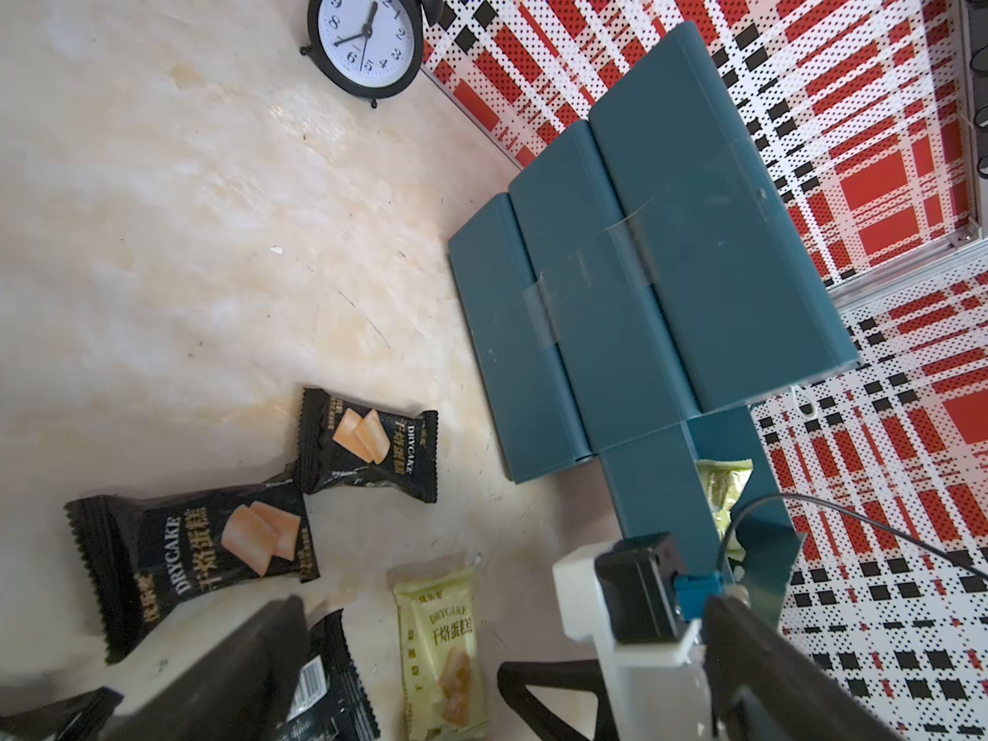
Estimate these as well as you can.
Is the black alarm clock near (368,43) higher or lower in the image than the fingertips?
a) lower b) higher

b

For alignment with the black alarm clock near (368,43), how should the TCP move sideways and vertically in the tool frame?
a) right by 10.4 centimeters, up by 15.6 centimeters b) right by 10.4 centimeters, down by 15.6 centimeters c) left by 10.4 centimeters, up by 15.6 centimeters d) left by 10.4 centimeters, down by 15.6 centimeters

c

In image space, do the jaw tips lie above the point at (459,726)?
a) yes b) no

a

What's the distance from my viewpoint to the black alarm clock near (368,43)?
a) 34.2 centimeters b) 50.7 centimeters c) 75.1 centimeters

a

